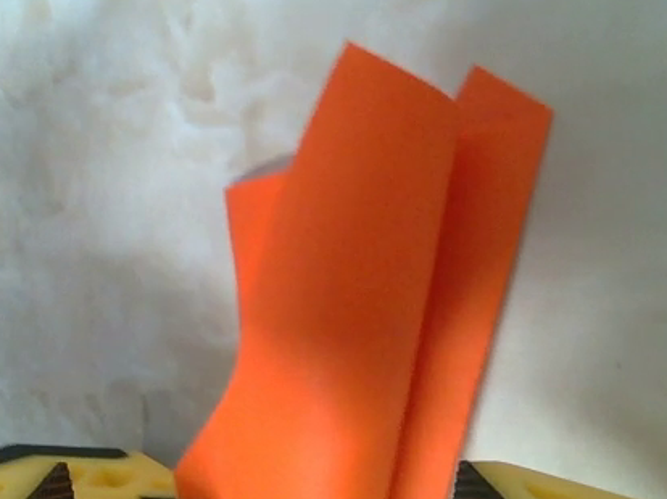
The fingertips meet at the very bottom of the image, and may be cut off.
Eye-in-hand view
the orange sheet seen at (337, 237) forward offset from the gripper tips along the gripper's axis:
0.027 meters
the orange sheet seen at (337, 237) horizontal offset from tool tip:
0.012 meters to the right
